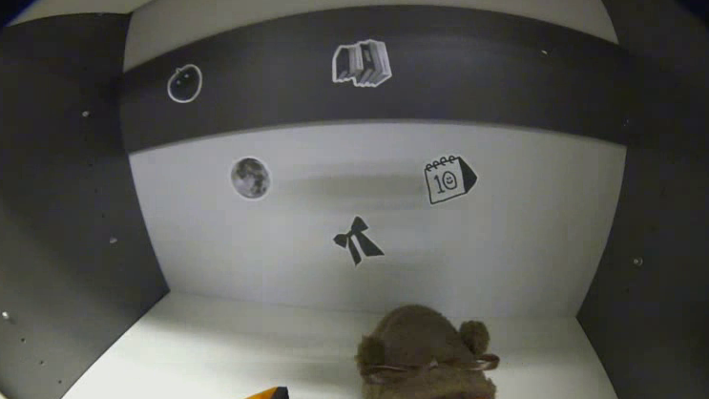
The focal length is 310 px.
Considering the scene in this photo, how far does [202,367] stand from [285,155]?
0.23 meters

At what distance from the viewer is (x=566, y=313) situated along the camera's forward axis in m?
0.24

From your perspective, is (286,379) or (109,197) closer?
(286,379)

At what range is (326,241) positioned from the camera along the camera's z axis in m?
0.27

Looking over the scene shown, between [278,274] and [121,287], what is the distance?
0.614ft

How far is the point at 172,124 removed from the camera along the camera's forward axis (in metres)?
0.26

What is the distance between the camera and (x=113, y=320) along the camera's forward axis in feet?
0.74

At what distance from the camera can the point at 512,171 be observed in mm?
218

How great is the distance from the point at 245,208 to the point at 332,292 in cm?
12.3

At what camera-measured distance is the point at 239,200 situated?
26.8cm

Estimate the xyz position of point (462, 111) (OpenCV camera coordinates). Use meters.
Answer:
(0.080, -0.079, 0.214)

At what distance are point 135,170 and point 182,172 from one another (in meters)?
0.08

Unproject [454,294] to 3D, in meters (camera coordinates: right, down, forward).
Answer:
(0.094, 0.097, 0.258)

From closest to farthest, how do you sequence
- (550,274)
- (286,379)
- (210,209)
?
(286,379), (550,274), (210,209)

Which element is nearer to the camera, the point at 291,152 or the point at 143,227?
the point at 291,152

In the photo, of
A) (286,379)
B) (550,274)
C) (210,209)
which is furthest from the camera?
(210,209)

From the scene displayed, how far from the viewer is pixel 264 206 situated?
0.868 ft

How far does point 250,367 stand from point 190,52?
336mm

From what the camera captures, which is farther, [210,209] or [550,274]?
[210,209]

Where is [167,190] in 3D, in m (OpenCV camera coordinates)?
(-0.196, -0.020, 0.279)

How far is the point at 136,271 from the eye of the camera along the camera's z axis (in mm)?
277

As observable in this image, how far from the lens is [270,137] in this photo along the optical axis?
0.805 feet

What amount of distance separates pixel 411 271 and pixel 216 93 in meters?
0.26
